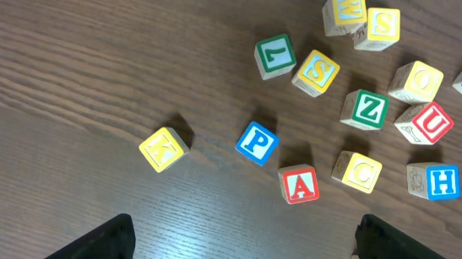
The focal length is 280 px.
Range to the yellow block at (362, 171)?
Answer:
About 0.248 meters
Range to the cube at (315, 74)?
Answer:
About 0.248 meters
Range to the blue block at (442, 174)?
Answer:
About 0.249 meters
I need the actual distance from the yellow block at (362, 171) to the cube at (315, 74), not the on-screen one.
Answer:
About 0.098 meters
would the blue block at (442, 174) be more than 0.014 meters across
True or false?
Answer:
True
